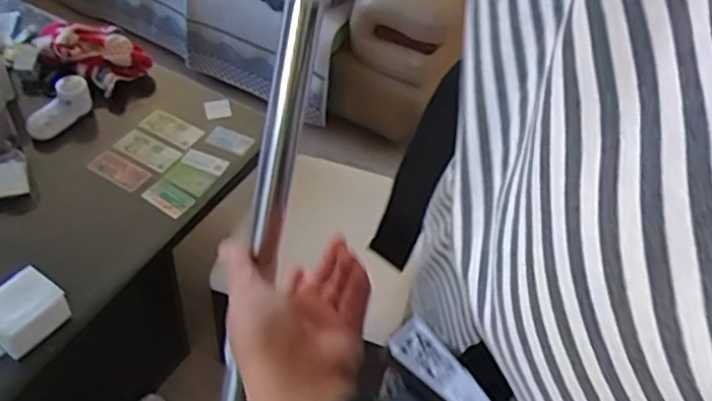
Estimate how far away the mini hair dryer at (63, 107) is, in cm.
127.9
